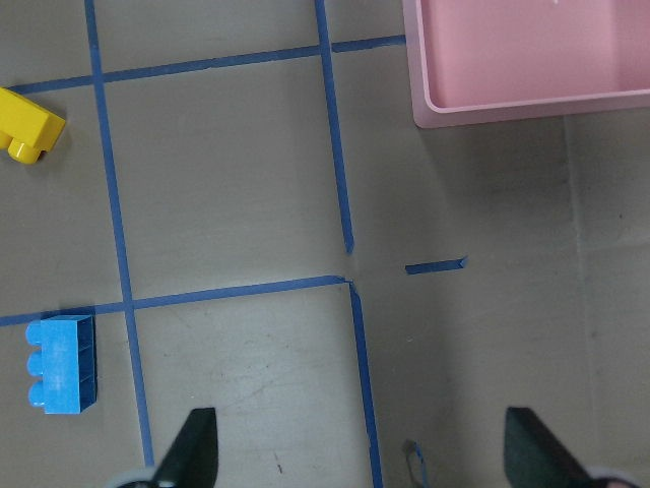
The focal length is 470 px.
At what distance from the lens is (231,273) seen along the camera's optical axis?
1.635 ft

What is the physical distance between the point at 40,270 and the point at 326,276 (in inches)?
12.04

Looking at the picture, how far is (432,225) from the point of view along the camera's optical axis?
0.494 m

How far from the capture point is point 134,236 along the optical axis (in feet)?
1.637

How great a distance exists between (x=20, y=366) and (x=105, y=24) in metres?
0.375

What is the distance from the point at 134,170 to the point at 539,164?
42.5cm

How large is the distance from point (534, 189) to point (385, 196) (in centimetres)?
15.6

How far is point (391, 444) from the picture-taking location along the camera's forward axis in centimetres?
50.1

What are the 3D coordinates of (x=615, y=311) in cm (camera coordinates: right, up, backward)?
(30.3, -6.9, -49.4)

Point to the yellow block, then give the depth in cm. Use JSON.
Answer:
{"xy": [24, 125], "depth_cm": 46.5}

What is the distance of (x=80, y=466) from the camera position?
0.507 meters

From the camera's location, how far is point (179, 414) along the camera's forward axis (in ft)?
1.651

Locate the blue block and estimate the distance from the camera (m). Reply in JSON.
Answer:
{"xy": [62, 362], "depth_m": 0.472}

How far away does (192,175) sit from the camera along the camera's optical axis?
0.496 m

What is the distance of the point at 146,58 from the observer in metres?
0.493

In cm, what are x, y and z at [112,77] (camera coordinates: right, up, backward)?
(-22.6, 17.7, -49.4)
